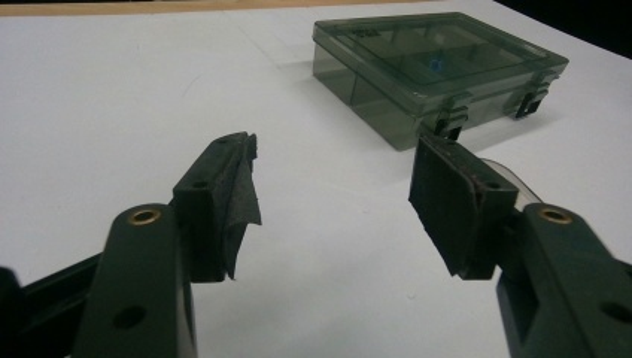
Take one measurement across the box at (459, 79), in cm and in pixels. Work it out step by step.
Actual size ~ 21.2 cm
Endpoints: (328, 87), (560, 73)
Apparent size = sqrt((560 - 328)**2 + (87 - 73)**2) = 232 px
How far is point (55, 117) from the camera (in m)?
0.213
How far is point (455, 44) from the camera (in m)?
0.324
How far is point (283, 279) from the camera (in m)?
0.155
